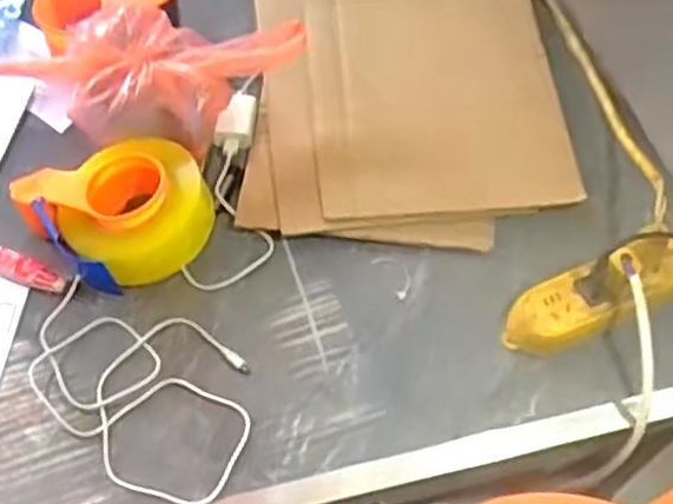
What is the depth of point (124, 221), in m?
0.728
